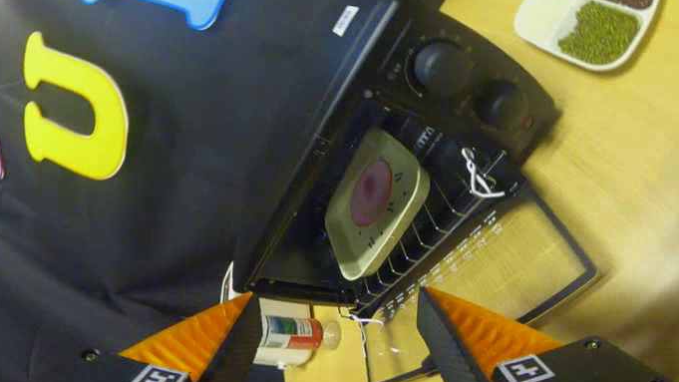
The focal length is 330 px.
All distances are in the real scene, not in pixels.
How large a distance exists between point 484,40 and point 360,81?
0.09m

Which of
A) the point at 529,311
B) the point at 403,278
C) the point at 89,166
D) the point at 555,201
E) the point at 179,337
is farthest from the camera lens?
the point at 89,166

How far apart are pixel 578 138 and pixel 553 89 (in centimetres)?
6.5

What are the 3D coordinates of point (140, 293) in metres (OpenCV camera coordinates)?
(-0.620, 0.385, 0.825)

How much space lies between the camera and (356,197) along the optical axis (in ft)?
1.14

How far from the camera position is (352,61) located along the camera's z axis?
0.587ft

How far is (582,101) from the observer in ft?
0.69

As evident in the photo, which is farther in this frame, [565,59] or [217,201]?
[217,201]

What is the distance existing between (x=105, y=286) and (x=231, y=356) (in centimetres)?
100.7

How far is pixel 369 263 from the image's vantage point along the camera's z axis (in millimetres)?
288

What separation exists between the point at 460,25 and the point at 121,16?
0.53 metres

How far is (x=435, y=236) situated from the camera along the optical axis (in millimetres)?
262

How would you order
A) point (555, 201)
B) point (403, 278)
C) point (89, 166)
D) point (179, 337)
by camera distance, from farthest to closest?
point (89, 166) > point (403, 278) > point (555, 201) > point (179, 337)

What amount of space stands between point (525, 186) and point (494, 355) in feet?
0.57

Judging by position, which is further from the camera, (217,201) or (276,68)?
(217,201)

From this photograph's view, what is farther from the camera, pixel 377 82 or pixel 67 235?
pixel 67 235

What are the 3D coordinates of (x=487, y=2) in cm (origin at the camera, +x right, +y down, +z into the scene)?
(21.2, -29.3, 34.1)

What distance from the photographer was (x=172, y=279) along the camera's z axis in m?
0.82

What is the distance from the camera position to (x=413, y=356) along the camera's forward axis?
262 millimetres

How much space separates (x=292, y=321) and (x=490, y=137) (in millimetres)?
390

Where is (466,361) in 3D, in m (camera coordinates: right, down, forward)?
(0.041, 0.064, 0.085)

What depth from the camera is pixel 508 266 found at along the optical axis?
0.706 ft

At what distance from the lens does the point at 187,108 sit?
0.52 meters
